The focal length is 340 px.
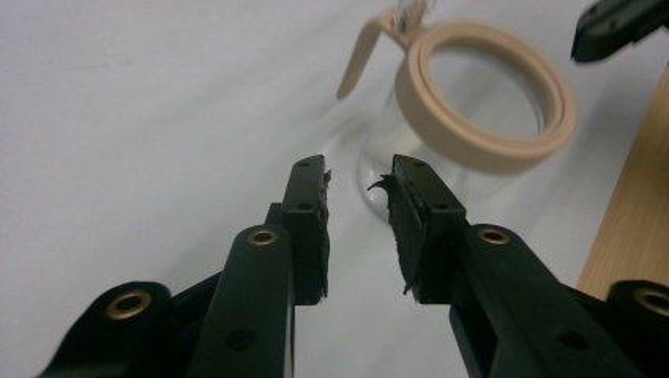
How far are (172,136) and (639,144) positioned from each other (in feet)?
1.254

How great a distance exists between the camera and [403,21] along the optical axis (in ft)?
0.504

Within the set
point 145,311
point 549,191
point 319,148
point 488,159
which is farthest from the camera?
point 549,191

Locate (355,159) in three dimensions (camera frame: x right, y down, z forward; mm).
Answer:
(14, -20, 230)

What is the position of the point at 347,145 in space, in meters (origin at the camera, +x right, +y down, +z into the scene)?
(0.009, -0.030, 0.234)

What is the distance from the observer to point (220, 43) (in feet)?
0.830

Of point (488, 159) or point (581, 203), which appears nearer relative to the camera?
point (488, 159)

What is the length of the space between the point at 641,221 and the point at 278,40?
0.311m

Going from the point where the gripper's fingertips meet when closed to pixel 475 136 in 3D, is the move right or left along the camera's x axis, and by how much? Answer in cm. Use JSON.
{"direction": "right", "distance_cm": 4.5}

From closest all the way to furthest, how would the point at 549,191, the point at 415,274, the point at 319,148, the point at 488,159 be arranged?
the point at 415,274
the point at 488,159
the point at 319,148
the point at 549,191

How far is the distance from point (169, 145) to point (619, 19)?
24.2 cm

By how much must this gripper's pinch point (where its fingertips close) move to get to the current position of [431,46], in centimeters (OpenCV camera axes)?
(3.4, -7.3, 4.2)

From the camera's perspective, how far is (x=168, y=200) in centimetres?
19.0

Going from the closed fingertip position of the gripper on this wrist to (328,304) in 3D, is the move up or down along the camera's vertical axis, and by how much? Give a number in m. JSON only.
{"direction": "down", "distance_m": 0.054}

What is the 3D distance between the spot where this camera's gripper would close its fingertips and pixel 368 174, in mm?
115

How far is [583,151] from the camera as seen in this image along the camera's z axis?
0.281 meters

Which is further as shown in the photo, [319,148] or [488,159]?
[319,148]

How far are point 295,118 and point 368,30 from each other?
0.086m

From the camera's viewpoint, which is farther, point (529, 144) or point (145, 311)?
point (529, 144)

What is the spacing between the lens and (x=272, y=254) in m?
0.071

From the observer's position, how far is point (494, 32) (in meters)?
0.168

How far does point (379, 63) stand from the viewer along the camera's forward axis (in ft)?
0.915

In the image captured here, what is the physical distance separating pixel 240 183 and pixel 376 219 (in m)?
0.085

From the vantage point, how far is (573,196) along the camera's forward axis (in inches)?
10.08

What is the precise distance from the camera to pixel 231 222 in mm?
192

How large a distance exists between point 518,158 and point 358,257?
0.101 metres

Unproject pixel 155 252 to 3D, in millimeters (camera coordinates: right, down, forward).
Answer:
(-92, 33, 176)
